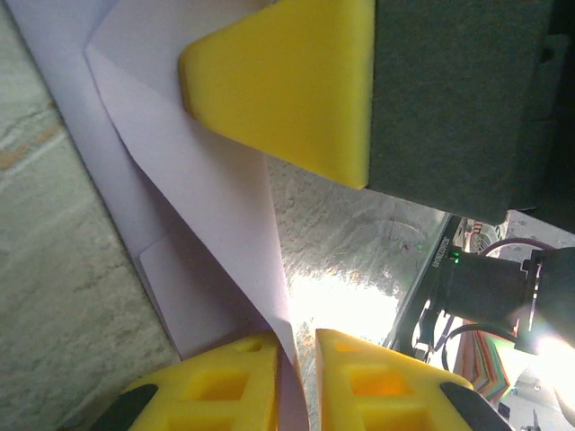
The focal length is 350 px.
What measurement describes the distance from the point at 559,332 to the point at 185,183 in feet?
0.969

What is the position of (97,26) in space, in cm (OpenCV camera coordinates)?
(-3.3, -3.3, 6.0)

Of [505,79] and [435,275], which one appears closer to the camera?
[505,79]

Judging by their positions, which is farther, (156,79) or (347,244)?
(347,244)

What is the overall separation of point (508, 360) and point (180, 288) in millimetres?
709

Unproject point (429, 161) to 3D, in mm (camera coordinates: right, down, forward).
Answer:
(25, -10, 63)

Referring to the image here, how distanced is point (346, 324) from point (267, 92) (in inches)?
5.49

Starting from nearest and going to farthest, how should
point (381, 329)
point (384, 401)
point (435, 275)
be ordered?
point (384, 401) < point (381, 329) < point (435, 275)

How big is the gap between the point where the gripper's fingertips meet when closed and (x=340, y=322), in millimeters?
81

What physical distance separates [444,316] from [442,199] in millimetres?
297

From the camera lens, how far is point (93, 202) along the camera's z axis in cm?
6.4

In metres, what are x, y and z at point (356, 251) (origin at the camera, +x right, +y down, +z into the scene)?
(0.031, 0.017, 0.170)

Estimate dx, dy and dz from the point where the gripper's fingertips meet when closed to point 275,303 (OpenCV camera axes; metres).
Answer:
(-0.006, -0.010, 0.008)

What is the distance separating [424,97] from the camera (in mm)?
58

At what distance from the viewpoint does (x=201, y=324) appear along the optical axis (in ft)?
0.292

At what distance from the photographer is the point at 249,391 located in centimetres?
6.2

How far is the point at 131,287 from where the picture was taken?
7.4 centimetres

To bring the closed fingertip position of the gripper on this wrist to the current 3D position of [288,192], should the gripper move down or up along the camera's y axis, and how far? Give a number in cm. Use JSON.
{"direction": "up", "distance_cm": 4.3}

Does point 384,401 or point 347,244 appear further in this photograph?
point 347,244

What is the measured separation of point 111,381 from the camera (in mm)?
73

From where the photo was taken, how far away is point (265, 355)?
75 mm

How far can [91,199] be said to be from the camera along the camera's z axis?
0.064 meters

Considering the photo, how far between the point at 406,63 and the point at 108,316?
72 mm

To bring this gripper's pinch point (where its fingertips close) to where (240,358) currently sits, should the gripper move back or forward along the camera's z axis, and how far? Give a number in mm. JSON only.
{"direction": "back", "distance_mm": 20}

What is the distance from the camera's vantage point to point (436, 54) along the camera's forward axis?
5.5cm

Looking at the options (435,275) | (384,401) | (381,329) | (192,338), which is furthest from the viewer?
(435,275)

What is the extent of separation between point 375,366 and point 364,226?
10.8cm
